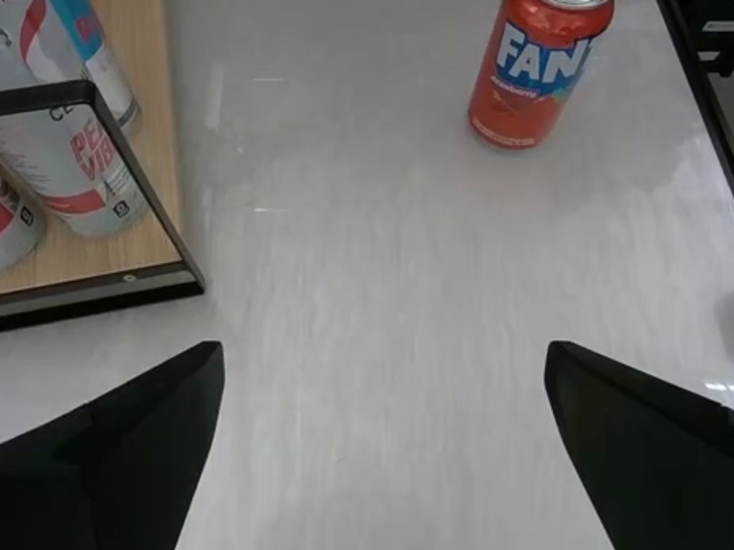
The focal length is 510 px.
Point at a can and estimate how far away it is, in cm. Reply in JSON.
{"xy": [555, 16], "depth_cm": 28.8}
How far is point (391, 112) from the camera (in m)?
0.40
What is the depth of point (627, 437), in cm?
8.0
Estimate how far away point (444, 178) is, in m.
0.38
